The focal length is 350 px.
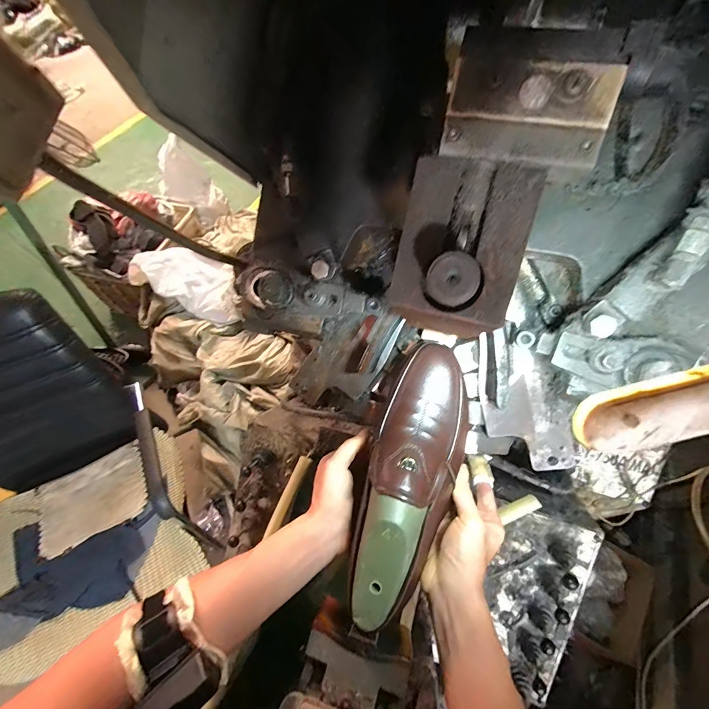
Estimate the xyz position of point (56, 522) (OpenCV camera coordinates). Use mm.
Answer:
(-956, 539, 1126)

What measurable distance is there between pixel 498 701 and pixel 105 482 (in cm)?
135.5

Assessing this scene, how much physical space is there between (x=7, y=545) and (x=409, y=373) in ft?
4.813

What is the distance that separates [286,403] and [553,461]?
19.51 inches

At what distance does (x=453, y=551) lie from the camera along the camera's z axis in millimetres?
360

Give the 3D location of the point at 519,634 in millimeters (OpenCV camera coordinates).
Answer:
(310, 526, 659)

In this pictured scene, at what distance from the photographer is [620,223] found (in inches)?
12.31

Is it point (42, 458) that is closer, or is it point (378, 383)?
point (378, 383)

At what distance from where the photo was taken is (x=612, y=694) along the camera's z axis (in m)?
1.113

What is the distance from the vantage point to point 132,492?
1128mm

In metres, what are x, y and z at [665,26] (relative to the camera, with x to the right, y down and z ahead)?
(0.248, -0.262, 0.279)

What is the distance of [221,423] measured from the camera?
167.8 cm

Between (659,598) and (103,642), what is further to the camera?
(659,598)

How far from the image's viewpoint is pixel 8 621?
0.941 metres

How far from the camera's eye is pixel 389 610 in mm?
340

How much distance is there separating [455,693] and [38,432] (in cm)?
139.3

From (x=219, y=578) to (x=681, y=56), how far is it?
0.610 m

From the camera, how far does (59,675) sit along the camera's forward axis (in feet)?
0.920

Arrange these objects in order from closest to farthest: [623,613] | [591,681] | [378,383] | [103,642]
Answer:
[103,642], [378,383], [623,613], [591,681]

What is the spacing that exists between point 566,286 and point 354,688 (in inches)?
17.82

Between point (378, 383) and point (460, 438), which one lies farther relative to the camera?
point (378, 383)

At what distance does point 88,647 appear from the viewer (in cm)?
29.6

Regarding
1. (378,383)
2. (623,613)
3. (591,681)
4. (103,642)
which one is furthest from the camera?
(591,681)
